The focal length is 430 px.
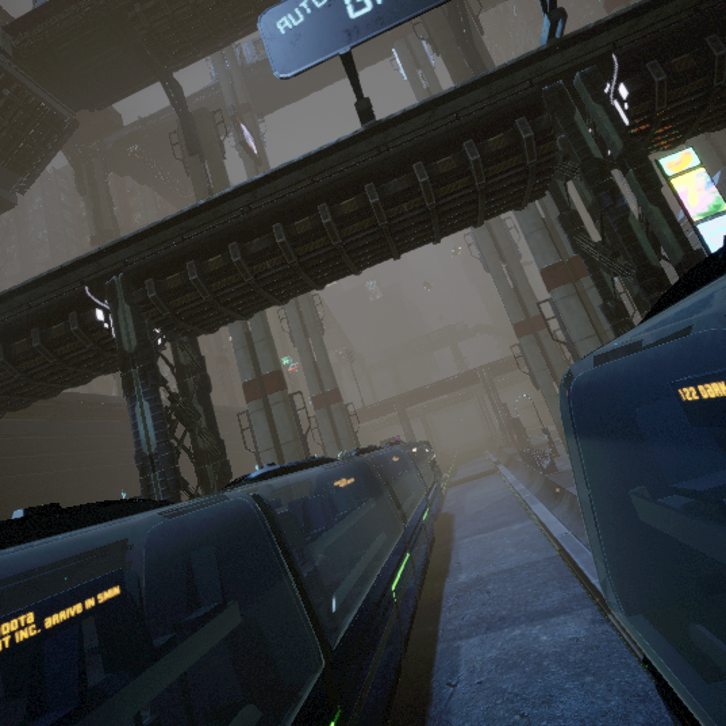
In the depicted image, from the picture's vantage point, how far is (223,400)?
62.4 m

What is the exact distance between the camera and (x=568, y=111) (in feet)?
34.8

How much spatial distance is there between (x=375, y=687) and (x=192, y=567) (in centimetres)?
457

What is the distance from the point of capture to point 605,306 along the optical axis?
12250mm

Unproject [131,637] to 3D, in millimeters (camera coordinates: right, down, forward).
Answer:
(-2237, 2648, 4316)

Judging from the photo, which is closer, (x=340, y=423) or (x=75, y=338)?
(x=75, y=338)

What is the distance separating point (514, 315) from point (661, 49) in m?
20.8

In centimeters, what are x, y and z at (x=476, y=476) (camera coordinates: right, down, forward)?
(1331, 1316, 5108)

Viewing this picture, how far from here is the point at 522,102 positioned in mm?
10303

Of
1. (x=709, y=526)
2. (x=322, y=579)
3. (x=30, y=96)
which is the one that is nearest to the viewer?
(x=709, y=526)

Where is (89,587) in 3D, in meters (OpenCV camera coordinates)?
(-2.21, 1.81, 3.60)

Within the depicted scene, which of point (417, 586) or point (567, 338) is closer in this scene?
point (417, 586)

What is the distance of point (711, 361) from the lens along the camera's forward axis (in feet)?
16.1

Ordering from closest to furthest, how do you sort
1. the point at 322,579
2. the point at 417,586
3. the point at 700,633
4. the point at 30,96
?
the point at 700,633 < the point at 322,579 < the point at 417,586 < the point at 30,96

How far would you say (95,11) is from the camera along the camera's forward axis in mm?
20900

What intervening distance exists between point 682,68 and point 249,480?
1331 cm

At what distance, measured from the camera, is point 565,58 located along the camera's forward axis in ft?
33.4

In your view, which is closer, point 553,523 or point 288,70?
point 288,70

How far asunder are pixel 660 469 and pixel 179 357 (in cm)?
1450

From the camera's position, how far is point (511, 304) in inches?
1183

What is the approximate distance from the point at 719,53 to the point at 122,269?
15.8 m

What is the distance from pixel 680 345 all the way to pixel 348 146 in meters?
8.81

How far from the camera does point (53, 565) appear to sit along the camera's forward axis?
2032 cm
